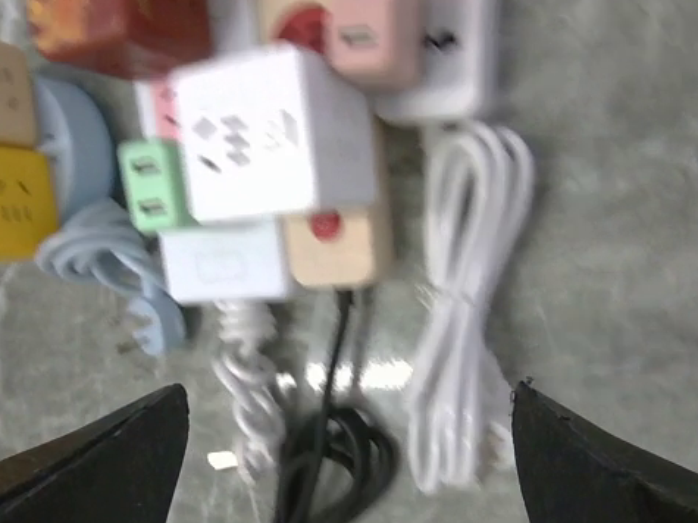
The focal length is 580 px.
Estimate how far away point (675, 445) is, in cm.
26.9
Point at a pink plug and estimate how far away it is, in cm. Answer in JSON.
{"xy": [376, 22], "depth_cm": 20.3}
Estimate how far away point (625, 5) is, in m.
0.238
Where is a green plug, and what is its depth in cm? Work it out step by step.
Pixel: (152, 171)
Endpoints: (145, 140), (164, 229)
Size in pixels = sqrt((164 - 145)**2 + (229 - 140)**2) = 91 px
Real size ~ 3.9 cm
Distance = focal length * real size / size in pixels = 580 * 3.9 / 91 = 24.9 cm
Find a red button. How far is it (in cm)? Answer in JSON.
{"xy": [331, 229], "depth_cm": 27.7}
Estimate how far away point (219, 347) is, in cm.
35.6
